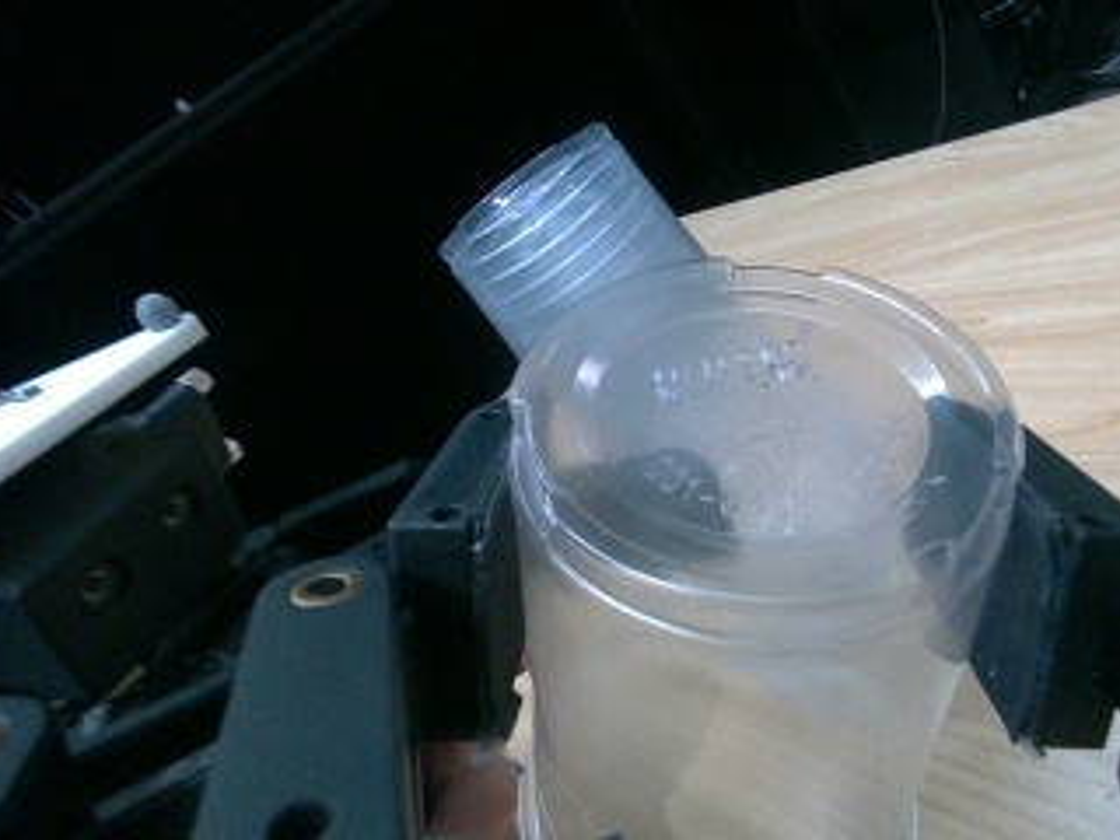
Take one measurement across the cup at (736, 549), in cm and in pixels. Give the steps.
Real size ~ 4.6 cm
Edges: (523, 549), (999, 549)
Apparent size = 999 - 523 = 476 px
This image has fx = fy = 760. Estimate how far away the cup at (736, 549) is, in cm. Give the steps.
Depth = focal length * real size / apparent size = 760 * 4.6 / 476 = 7.3 cm
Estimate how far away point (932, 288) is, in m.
0.39
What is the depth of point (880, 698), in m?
0.07
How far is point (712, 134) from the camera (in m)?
1.47
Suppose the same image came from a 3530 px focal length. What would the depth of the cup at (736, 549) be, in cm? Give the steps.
Depth = focal length * real size / apparent size = 3530 * 4.6 / 476 = 34.1 cm
